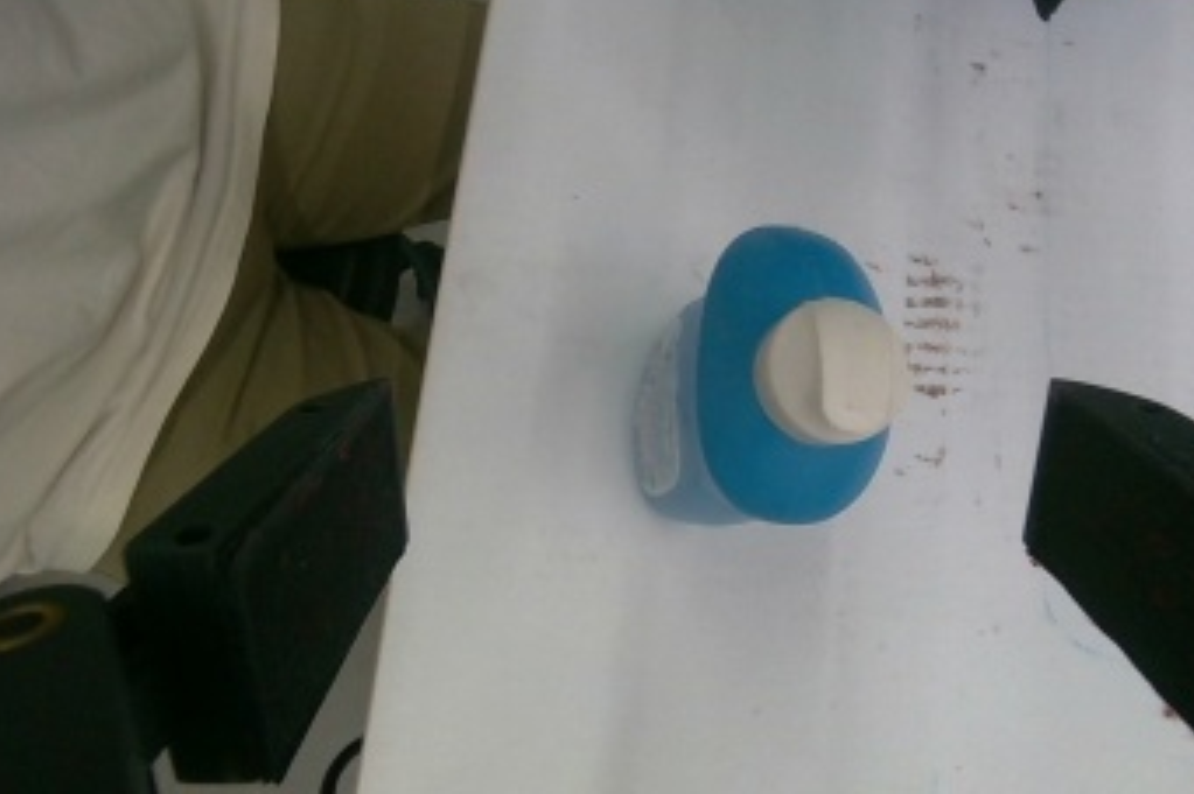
1. Would the white cap go between two walls 2 cm apart? Answer in JSON.
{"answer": false}
